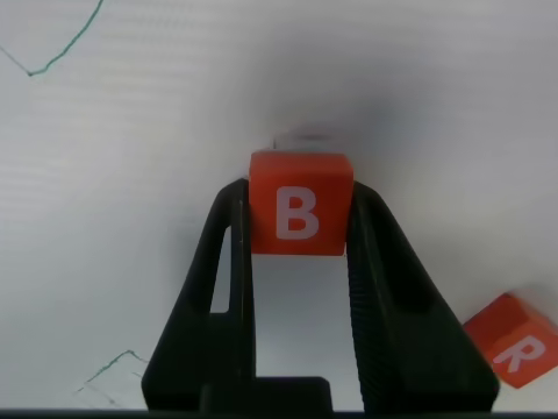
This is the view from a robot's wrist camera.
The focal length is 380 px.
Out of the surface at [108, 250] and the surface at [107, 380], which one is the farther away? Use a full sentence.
Checking the surface at [108, 250] against the surface at [107, 380], the farther from the camera turns out to be the surface at [107, 380].
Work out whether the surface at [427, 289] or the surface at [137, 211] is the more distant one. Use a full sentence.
As for the surface at [427, 289] and the surface at [137, 211], the farther away is the surface at [137, 211].
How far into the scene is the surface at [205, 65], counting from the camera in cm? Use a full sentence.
The camera's distance to the surface at [205, 65] comes out to 11.4cm.
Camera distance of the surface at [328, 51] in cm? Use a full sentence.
The z-distance from the camera to the surface at [328, 51] is 11.2cm.
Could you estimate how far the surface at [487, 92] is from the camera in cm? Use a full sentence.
The z-distance from the camera to the surface at [487, 92] is 11.8cm.
